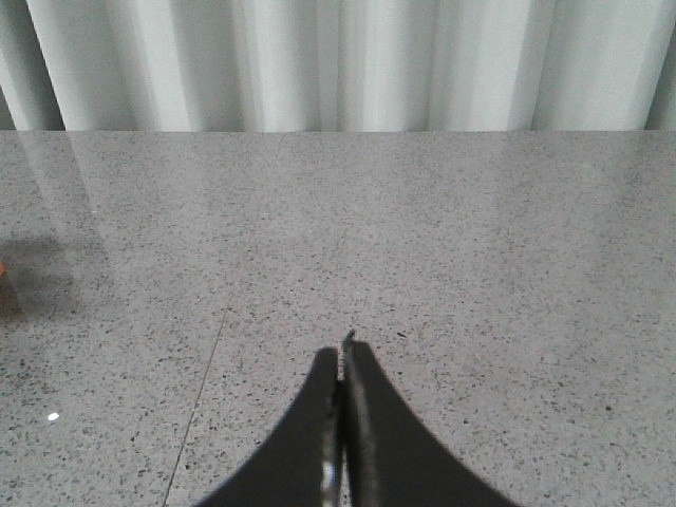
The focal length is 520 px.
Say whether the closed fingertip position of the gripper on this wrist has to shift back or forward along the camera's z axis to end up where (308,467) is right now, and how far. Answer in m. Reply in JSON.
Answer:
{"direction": "back", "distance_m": 0.047}

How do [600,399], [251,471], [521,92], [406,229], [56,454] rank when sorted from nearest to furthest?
1. [251,471]
2. [56,454]
3. [600,399]
4. [406,229]
5. [521,92]

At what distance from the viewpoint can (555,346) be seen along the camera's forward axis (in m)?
0.34

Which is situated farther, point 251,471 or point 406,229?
point 406,229

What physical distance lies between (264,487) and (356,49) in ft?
1.98

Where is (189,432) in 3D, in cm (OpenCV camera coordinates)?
(-8.0, 10.6, 29.1)

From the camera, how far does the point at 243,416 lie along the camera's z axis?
0.981ft

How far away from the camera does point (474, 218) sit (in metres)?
0.48

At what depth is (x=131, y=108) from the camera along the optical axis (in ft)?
2.26

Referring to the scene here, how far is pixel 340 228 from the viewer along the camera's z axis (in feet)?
1.52

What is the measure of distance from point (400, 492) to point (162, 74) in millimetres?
648

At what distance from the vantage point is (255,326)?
360 mm

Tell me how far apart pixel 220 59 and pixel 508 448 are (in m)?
0.54

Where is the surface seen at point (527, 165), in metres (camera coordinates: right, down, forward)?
(0.209, -0.082, 0.566)

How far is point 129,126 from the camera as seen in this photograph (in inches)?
27.54

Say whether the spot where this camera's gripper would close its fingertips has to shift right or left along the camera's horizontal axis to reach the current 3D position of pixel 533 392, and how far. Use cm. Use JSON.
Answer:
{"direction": "right", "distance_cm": 11.5}

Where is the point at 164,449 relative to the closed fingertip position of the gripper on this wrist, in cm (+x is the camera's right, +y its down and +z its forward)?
(-9.5, 8.0, 16.6)

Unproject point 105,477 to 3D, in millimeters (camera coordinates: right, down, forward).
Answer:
(-118, 121, 269)

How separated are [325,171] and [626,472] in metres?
0.38

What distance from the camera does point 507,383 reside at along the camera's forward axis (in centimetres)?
31.6

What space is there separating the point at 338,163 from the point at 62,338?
329 mm

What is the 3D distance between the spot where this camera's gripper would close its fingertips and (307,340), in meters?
0.23

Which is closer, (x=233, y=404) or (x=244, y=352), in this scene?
(x=233, y=404)

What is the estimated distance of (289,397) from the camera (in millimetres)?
309

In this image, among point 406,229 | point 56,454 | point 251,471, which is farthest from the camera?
point 406,229

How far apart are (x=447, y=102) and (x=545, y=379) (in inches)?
16.83
